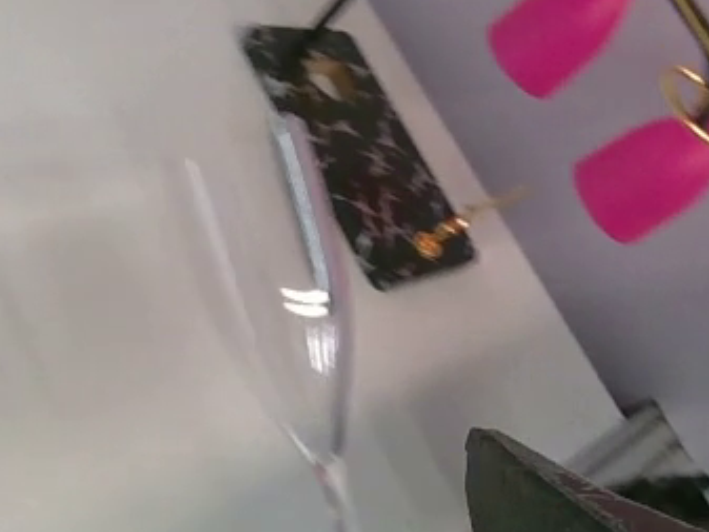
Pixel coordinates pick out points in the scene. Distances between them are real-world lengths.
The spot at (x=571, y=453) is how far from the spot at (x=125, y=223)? 44.5 centimetres
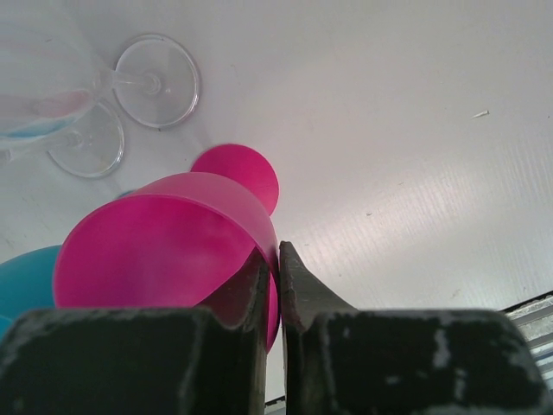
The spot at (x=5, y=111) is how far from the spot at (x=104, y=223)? 21.3 centimetres
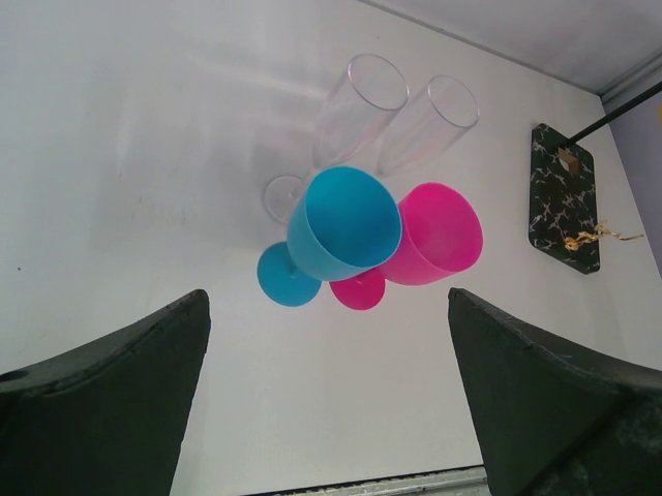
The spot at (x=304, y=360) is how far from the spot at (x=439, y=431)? 18.0 centimetres
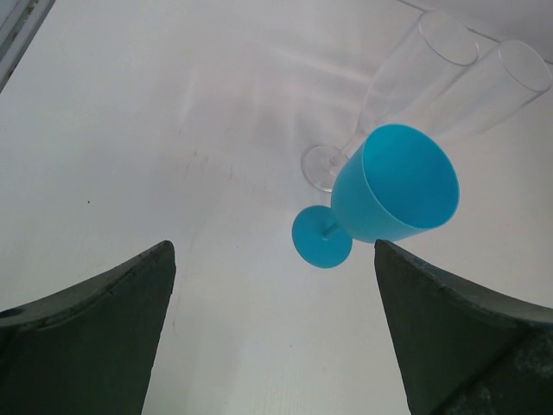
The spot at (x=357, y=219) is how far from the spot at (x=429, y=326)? 16.3 centimetres
